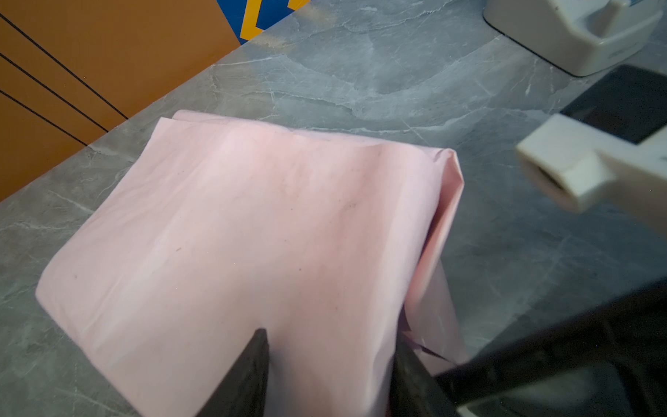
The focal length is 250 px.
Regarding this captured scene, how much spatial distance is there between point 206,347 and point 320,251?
5.8 centimetres

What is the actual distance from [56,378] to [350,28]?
0.432 meters

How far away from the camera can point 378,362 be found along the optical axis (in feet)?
0.242

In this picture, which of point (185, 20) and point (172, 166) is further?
point (185, 20)

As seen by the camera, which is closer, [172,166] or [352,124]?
[172,166]

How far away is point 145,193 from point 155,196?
1.0cm

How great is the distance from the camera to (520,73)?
209mm

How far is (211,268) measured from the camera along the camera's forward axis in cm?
11.3

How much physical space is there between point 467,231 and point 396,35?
221 millimetres

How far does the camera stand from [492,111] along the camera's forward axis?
0.201 meters

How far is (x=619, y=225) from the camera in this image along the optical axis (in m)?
0.148

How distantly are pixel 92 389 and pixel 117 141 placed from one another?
28.3 cm

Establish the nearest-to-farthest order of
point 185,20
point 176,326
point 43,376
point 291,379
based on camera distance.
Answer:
point 291,379 < point 176,326 < point 43,376 < point 185,20

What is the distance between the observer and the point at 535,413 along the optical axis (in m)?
0.125

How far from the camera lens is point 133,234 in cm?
13.7

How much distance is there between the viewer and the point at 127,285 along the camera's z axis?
121mm

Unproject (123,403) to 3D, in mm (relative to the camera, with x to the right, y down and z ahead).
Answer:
(-152, 132, 178)

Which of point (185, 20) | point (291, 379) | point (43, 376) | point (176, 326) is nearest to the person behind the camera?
point (291, 379)

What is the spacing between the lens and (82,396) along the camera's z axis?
7.42 inches

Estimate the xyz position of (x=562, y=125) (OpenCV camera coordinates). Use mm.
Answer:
(92, -31, 100)

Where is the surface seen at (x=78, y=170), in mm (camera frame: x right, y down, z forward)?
(-347, -49, 327)

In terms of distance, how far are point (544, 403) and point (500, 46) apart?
255 millimetres
